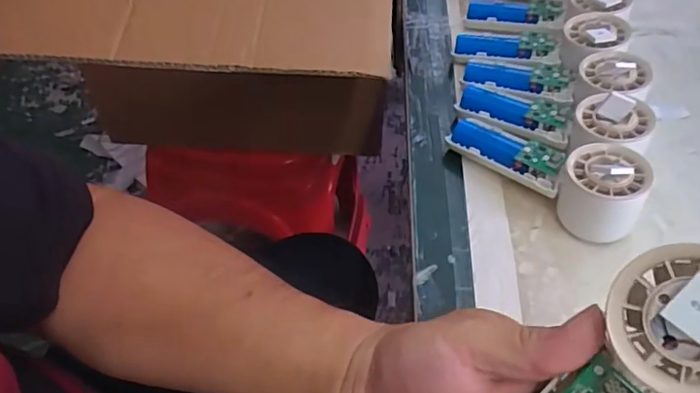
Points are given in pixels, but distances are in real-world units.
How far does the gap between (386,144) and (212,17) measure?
957 millimetres

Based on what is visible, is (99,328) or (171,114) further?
(171,114)

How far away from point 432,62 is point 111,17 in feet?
1.00

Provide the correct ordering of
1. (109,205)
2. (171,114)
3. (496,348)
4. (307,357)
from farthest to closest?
(171,114), (109,205), (307,357), (496,348)

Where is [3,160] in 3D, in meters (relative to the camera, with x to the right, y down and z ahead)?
(-0.198, -0.021, 0.313)

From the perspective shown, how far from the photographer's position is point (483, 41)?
1.752ft

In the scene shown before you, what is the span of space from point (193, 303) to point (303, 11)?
35.7 centimetres

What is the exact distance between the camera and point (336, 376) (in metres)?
0.29

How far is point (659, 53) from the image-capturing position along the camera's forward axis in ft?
1.80

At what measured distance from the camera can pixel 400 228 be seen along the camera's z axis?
131.3 cm

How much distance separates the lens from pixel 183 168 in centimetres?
80.4

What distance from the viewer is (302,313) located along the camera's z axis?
0.31 m

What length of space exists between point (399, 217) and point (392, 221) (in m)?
0.02

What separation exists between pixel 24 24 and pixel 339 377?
422 millimetres

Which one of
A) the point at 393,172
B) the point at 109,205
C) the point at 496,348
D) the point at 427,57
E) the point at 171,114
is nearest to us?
the point at 496,348

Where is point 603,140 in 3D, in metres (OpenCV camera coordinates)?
(0.187, -0.041, 0.404)

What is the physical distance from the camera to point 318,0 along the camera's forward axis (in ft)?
1.80

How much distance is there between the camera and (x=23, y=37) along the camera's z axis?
47.6 cm

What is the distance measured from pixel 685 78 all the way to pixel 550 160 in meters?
0.22

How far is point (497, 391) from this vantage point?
0.802ft

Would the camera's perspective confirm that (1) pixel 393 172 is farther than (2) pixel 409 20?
Yes

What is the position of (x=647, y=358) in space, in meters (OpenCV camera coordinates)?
(0.114, 0.062, 0.208)

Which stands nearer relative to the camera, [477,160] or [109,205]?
[109,205]
